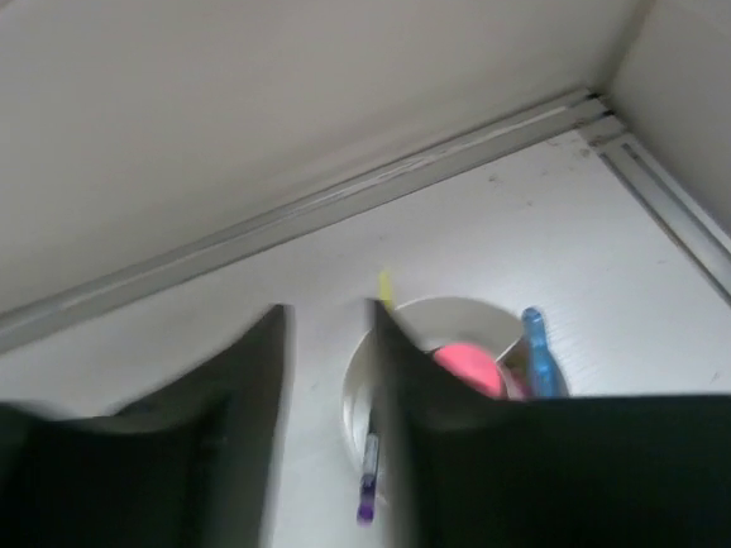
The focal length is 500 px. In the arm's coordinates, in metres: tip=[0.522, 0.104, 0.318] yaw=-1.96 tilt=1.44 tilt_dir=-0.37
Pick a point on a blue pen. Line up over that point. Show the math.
Blue pen: pixel (541, 363)
Going straight down, the gripper lands at: (388, 469)
Error right in the image ≈ 0.105 m
Error up in the image ≈ 0.044 m
Image right, in the arm's axes = (cos(yaw), sin(yaw)) = (cos(-1.96), sin(-1.96)) = (-0.379, -0.925)
Image up, in the arm's axes = (-sin(yaw), cos(yaw)) = (0.925, -0.379)
Move = error right · image right + error up · image up = 0.105 · (-0.379, -0.925) + 0.044 · (0.925, -0.379) = (0.001, -0.114) m
Goal = tip + move = (0.522, 0.104) + (0.001, -0.114) = (0.523, -0.010) m
Length of the move = √(0.001² + (-0.114)²) = 0.114 m
Already lined up (within 0.02 m)? 0.114 ≥ 0.02, so no
